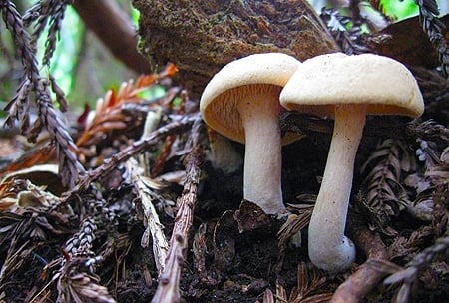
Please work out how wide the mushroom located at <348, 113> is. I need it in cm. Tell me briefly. 4.5 centimetres
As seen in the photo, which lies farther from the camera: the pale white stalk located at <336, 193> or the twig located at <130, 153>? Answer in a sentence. The twig is further away.
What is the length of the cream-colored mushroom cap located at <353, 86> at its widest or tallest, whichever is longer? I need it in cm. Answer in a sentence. I make the cream-colored mushroom cap located at <353, 86> about 4.2 centimetres.
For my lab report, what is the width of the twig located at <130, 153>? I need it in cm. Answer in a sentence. I'd estimate 0.4 centimetres.
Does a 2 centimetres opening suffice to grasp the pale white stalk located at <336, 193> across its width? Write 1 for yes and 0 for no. 1
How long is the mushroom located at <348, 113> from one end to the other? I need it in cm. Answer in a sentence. That's around 7.2 centimetres.
